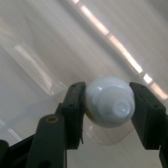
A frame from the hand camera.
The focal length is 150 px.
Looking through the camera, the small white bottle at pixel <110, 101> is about 8.0 cm away.
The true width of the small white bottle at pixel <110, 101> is 2.7 cm.
